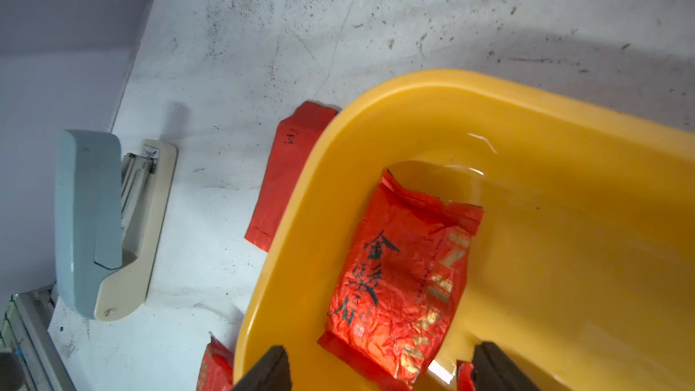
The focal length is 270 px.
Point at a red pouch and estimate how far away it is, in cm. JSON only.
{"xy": [401, 284], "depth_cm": 13.2}
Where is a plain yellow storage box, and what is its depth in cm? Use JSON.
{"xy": [617, 287], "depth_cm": 11.3}
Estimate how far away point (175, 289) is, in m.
0.239
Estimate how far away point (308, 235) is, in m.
0.119
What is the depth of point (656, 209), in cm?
9.0
